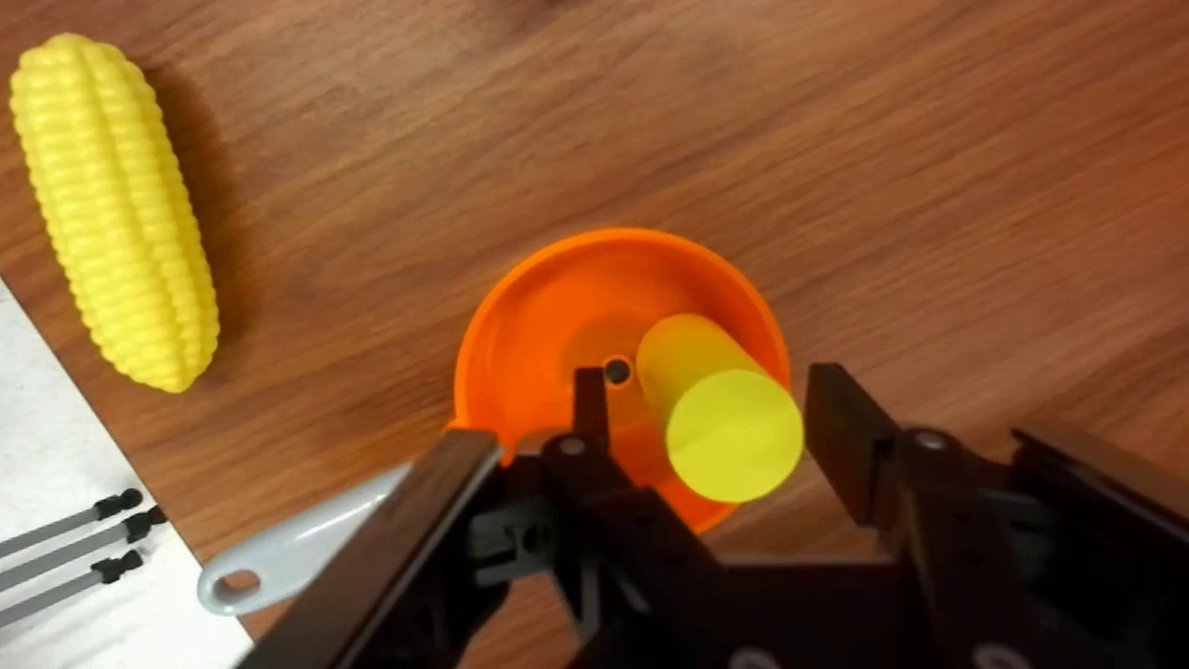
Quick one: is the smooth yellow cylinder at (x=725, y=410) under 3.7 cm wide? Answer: Yes
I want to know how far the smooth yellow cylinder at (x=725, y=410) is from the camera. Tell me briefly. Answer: Looks like 13.9 cm.
